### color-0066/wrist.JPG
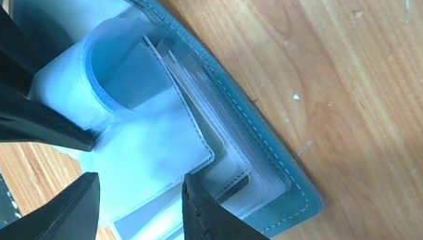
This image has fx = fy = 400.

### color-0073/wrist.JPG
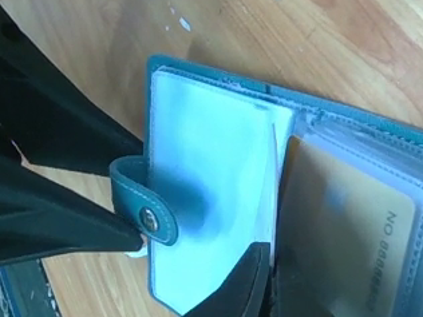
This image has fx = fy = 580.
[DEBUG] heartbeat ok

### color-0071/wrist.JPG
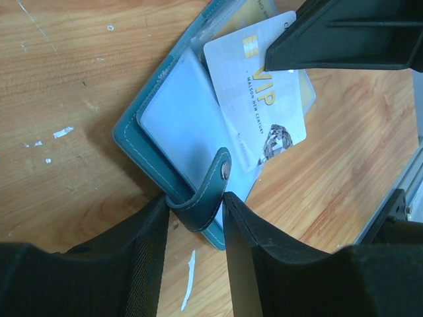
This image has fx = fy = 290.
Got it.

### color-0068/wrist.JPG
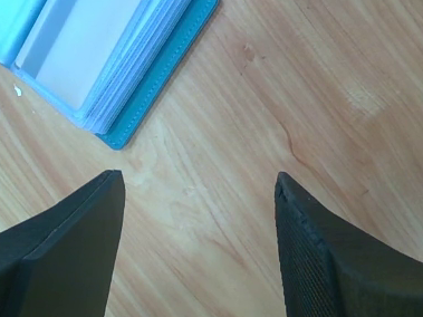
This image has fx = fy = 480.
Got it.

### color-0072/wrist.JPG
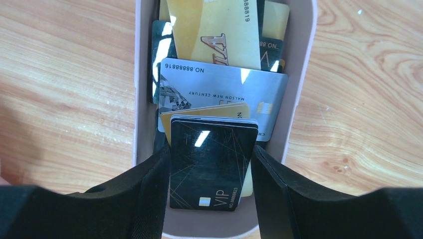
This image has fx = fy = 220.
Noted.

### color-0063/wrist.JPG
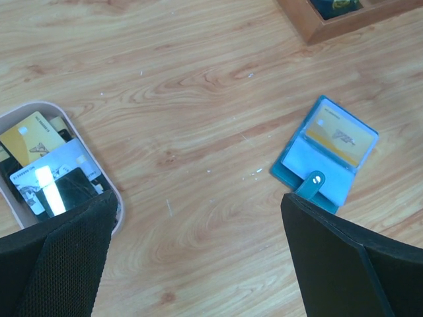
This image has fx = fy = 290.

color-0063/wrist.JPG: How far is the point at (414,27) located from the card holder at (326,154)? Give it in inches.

Approximately 13.3 inches.

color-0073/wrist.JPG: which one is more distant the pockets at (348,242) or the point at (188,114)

The point at (188,114), by depth.

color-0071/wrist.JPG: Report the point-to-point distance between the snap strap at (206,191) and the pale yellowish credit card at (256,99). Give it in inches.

approx 2.8 inches

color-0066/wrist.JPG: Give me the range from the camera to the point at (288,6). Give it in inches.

That's 5.0 inches.

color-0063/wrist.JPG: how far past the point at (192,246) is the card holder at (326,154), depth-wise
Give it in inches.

The card holder at (326,154) is farther by 2.5 inches.

